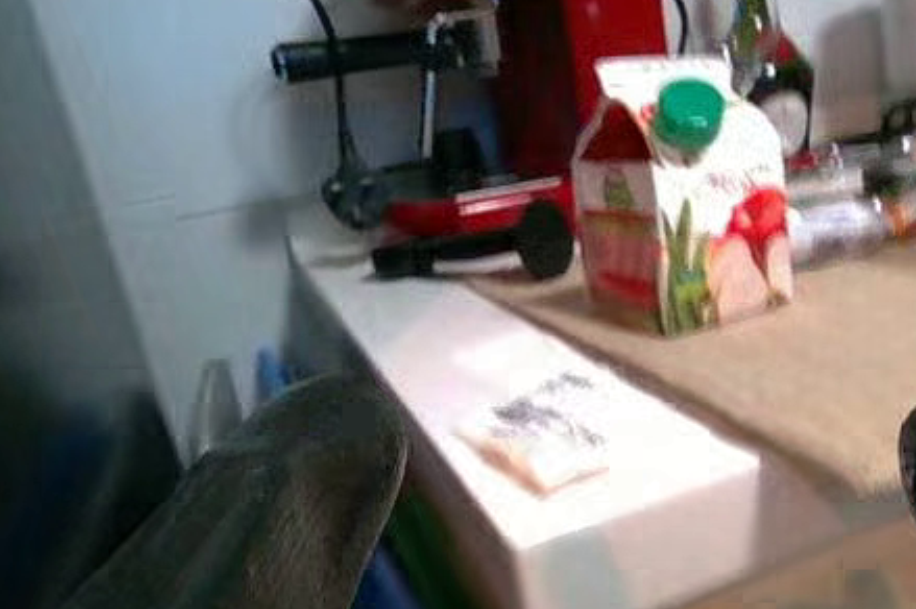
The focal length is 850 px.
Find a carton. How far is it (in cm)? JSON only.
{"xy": [685, 240], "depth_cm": 33.3}
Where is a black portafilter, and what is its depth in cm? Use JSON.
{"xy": [541, 236], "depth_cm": 46.8}
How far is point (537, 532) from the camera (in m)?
0.223
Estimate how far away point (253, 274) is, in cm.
72.3
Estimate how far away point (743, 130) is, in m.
0.346
